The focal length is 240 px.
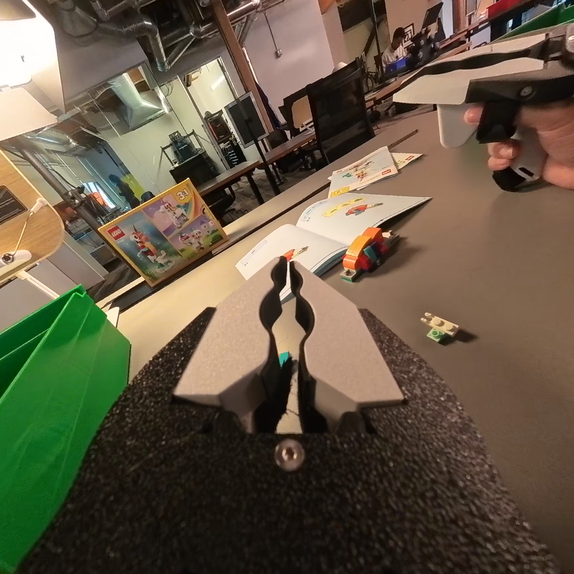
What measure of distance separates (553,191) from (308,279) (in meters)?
0.28

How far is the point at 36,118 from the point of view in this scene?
0.52m

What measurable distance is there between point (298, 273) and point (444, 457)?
8.4 centimetres

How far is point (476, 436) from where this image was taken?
0.06m

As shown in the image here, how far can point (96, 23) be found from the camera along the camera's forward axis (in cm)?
315.1

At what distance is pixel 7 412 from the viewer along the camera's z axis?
131 millimetres

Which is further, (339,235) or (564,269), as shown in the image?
(339,235)

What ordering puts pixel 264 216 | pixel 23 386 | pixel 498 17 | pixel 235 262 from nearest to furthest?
1. pixel 23 386
2. pixel 235 262
3. pixel 264 216
4. pixel 498 17

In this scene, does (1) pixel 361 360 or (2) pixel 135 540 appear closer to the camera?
(2) pixel 135 540

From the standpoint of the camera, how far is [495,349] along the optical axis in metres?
0.14

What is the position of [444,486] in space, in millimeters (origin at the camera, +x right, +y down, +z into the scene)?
(30, 38, 45)

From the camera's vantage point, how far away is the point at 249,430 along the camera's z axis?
0.16m

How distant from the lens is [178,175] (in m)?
2.91

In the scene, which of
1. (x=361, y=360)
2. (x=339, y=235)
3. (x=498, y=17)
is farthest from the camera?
(x=498, y=17)

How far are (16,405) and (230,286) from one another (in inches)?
9.57

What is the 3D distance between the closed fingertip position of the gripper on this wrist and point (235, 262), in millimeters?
291

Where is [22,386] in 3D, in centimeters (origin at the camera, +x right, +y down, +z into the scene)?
(-16.3, 6.2, 14.9)

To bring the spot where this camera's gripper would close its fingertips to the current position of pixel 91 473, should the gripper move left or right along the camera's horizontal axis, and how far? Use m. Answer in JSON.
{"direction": "left", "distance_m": 0.041}

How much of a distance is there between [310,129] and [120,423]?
2.90 meters

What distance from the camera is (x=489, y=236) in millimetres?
215

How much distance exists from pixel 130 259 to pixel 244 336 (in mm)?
492

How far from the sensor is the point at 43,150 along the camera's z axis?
192.63 inches

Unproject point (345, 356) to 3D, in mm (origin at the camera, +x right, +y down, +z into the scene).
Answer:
(18, 22, 76)

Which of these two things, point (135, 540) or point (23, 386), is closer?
point (135, 540)

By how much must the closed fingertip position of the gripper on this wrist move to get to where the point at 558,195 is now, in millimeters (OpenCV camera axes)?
(245, -68, 65)

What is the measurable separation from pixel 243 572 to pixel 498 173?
1.119 feet

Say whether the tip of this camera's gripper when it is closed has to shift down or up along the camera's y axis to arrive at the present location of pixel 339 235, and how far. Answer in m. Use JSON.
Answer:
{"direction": "up", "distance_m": 0.054}
